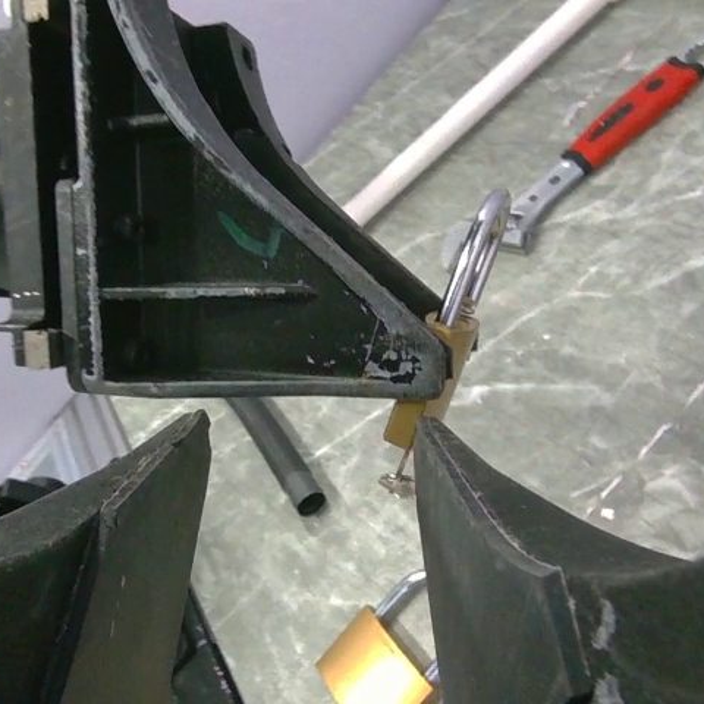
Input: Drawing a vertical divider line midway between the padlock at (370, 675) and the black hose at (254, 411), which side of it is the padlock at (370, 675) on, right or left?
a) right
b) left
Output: a) right
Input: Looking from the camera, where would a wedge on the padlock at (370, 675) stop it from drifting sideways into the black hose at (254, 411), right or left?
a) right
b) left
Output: b) left
